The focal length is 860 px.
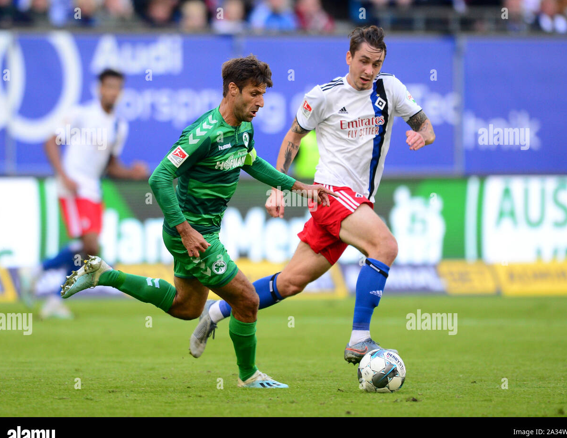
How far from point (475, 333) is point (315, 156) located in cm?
710

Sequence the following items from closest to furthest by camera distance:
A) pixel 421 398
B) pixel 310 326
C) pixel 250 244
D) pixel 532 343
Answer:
pixel 421 398
pixel 532 343
pixel 310 326
pixel 250 244

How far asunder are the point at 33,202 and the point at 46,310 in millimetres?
2090

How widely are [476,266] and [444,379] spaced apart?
23.8 feet

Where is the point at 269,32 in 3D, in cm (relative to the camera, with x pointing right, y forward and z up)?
(-25, 1573, 342)

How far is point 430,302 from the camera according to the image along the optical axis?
40.8 ft

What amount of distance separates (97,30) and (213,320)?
10.2m

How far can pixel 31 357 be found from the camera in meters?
7.88

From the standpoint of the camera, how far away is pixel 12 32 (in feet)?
51.2

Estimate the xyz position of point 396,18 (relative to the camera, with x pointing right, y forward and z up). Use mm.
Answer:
(2192, 16614, 3896)

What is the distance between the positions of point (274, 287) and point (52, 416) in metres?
2.59

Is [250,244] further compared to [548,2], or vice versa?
[548,2]

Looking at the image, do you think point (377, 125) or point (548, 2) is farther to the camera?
point (548, 2)

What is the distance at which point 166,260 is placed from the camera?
1279 cm

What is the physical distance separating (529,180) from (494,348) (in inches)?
219

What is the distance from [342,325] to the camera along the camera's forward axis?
10.6 meters

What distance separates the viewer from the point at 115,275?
632 cm

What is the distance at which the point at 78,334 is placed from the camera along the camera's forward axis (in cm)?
973

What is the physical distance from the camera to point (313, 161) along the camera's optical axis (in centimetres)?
1612

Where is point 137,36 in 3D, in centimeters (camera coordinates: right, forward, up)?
(-268, 1576, 335)

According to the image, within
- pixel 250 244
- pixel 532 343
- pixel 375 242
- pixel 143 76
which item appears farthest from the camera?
pixel 143 76

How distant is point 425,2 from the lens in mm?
17624

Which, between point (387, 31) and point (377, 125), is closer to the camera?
point (377, 125)
